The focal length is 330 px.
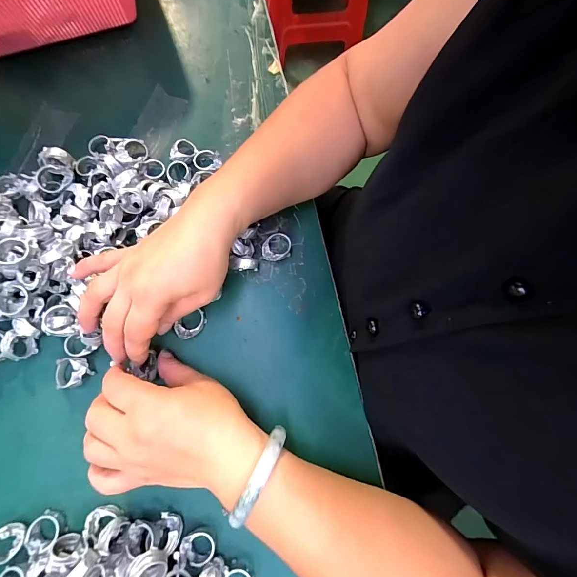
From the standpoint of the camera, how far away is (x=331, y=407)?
29.5 centimetres

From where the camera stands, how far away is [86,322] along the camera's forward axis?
260mm

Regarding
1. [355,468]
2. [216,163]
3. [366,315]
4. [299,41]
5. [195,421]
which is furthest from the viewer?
[299,41]

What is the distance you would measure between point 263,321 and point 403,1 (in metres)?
1.95

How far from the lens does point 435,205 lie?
20.0 cm

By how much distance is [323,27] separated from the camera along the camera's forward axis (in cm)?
108.4

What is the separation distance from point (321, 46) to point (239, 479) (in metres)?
1.39

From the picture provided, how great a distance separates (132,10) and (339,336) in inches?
16.78

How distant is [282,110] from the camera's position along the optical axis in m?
0.29

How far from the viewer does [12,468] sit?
0.28 metres

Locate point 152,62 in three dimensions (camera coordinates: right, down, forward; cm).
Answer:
(-15.9, -26.5, 35.5)

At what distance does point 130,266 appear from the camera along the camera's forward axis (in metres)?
0.23

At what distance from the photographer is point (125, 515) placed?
0.27 meters

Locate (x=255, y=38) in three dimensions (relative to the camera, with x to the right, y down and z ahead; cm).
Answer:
(-3.9, -30.2, 37.0)

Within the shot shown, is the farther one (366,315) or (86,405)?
(86,405)

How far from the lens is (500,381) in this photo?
17.9 cm

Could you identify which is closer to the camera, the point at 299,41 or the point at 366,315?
the point at 366,315

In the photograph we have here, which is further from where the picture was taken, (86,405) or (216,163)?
(216,163)

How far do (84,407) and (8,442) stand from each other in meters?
0.07

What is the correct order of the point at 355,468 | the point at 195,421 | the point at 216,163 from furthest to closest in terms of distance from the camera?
the point at 216,163 > the point at 355,468 > the point at 195,421

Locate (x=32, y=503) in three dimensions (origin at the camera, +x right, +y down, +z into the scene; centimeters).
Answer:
(-21.4, 17.8, 27.3)

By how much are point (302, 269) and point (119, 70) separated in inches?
12.24

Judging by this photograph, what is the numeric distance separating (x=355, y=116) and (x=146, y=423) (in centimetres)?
29.8
